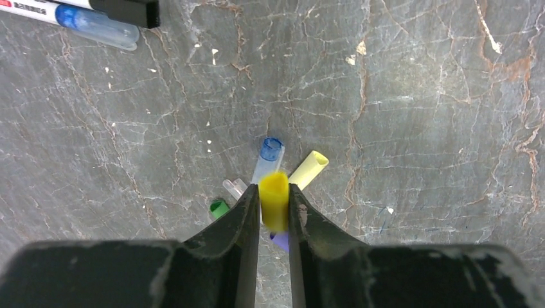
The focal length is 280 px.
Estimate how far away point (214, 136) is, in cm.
18.5
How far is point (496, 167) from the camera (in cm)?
15.9
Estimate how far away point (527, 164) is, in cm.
15.4
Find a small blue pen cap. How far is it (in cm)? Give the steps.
Location: (271, 147)
Edge pixels: (267, 160), (274, 138)
Apparent span = √((274 − 267)² + (160 − 138)²) = 23 px
Actual span ≈ 1.5 cm
Distance = focal length × actual span ÷ apparent span = 280 × 1.5 ÷ 23 = 18.3 cm
